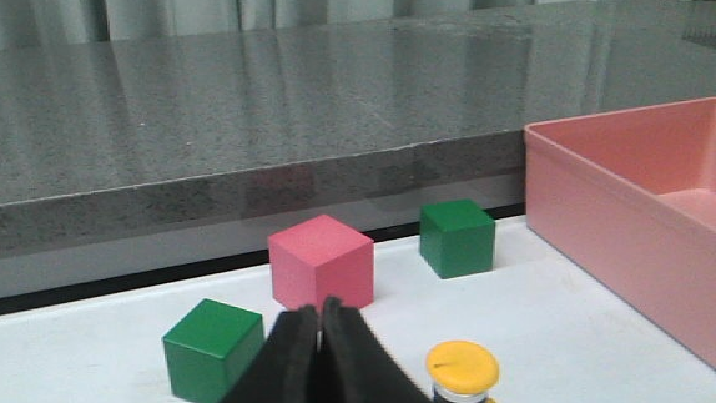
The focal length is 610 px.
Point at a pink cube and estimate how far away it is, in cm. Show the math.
Pixel: (321, 258)
Edge pixels: (271, 265), (372, 259)
Size in the image = √((372 - 271)² + (265 - 259)²) = 101 px
True size ≈ 8.1 cm
Depth = focal length × true size / size in the image = 610 × 8.1 / 101 = 48.9 cm
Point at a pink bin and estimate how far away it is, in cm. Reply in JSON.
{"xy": [620, 191], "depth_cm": 45.2}
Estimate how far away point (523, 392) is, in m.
0.404
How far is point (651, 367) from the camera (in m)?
0.417
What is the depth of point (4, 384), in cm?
43.0
